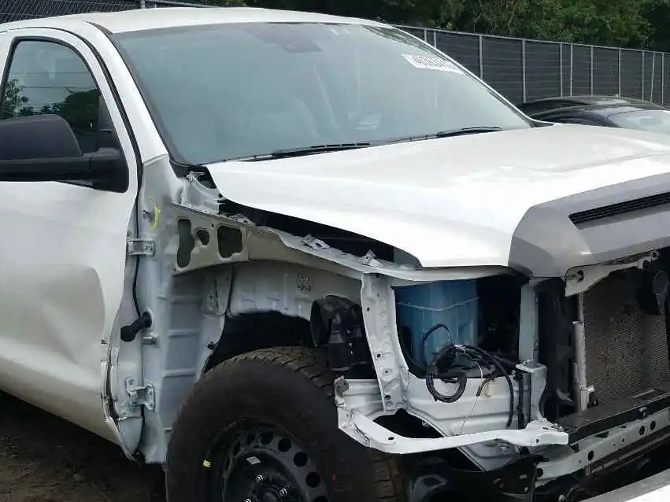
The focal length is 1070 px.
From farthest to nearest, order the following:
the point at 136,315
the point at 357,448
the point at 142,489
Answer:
the point at 142,489 → the point at 136,315 → the point at 357,448

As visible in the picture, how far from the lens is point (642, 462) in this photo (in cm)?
333

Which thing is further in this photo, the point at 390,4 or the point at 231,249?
the point at 390,4

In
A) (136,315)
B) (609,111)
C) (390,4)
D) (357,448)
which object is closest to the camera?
(357,448)

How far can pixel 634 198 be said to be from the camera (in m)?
3.12

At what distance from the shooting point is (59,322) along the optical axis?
13.1ft

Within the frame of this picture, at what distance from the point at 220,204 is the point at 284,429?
76 centimetres

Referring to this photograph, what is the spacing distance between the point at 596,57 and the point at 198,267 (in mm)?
23020

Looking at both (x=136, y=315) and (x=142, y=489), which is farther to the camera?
(x=142, y=489)

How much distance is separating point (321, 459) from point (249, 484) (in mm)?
410

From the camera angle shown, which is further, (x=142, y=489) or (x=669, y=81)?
(x=669, y=81)

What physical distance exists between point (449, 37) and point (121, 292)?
14842mm

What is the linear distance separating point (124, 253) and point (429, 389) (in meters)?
1.30

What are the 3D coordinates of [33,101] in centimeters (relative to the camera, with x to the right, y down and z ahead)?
(-125, -62, 445)

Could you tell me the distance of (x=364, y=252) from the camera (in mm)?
3087

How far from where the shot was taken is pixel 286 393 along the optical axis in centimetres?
309

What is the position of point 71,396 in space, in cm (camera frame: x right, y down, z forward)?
(-99, 55, 400)

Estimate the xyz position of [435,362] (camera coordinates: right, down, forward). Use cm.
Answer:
(27, 30, 288)

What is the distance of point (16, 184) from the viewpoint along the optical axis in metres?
4.22

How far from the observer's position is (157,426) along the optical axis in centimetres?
372

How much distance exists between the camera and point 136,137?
3712mm

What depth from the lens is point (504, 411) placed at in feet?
9.35

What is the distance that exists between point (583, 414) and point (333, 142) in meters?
1.48
